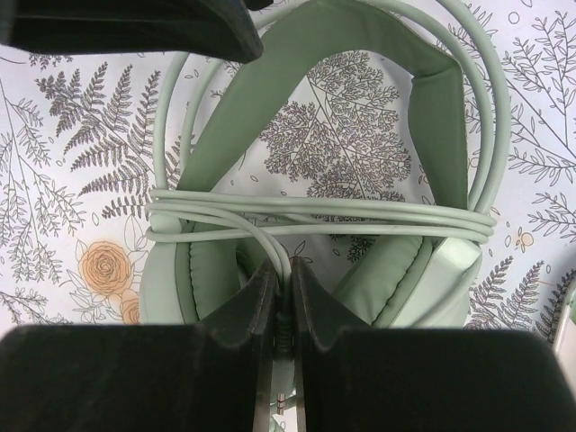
Distance between end-effector fingertips and the ear cushion near (x=389, y=270)? Tell me briefly. Answer: Distance is 1.7 in.
